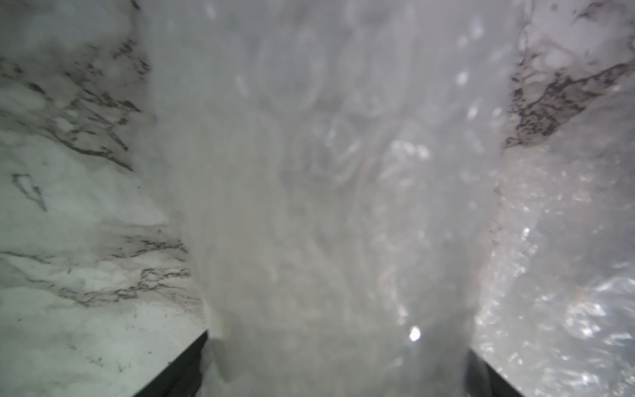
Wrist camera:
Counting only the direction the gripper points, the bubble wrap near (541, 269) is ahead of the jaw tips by 1.4 inches.
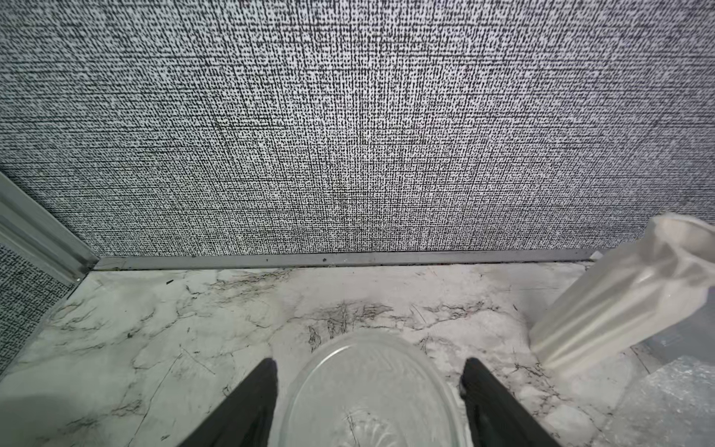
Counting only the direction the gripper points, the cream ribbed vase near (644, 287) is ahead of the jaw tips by 3.2 inches.
